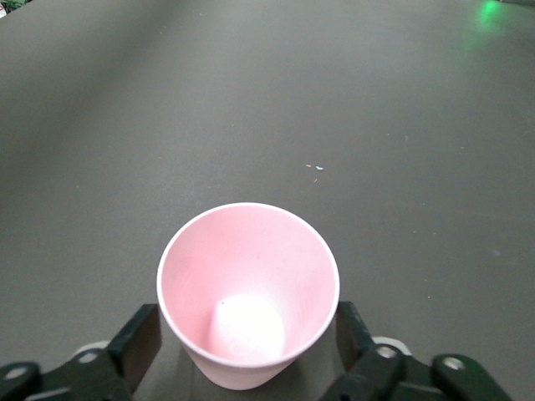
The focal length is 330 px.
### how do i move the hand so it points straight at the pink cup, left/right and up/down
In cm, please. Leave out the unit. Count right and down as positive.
-0.2, -1.3

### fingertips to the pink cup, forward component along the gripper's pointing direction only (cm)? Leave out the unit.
2.8

